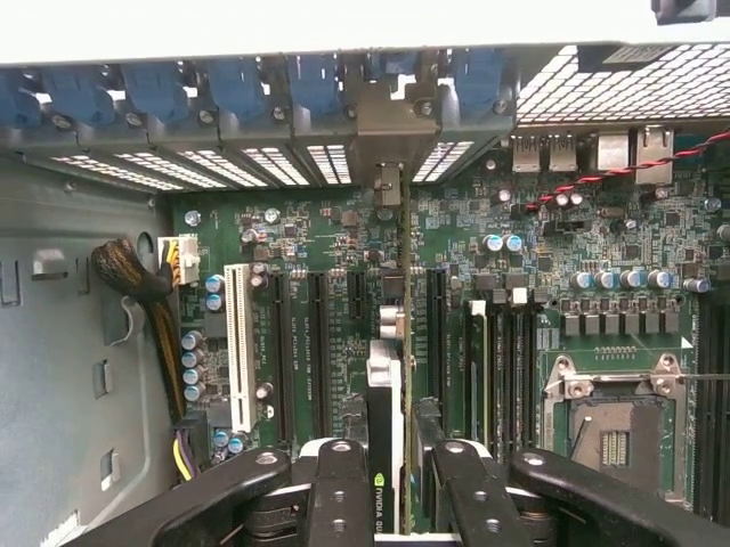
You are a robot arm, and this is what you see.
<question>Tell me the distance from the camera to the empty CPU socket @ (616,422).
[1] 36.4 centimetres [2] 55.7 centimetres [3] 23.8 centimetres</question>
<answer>[3]</answer>
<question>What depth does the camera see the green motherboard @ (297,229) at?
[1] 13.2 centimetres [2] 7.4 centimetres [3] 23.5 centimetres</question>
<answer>[3]</answer>
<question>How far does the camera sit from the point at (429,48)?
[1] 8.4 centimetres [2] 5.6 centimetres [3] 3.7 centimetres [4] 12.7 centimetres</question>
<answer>[1]</answer>
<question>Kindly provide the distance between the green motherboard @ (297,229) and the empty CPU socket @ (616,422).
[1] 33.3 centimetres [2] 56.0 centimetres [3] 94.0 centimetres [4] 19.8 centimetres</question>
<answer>[4]</answer>
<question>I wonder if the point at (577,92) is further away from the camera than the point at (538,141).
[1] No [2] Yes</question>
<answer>[1]</answer>
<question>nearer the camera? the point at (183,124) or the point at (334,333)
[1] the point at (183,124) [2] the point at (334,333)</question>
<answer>[1]</answer>
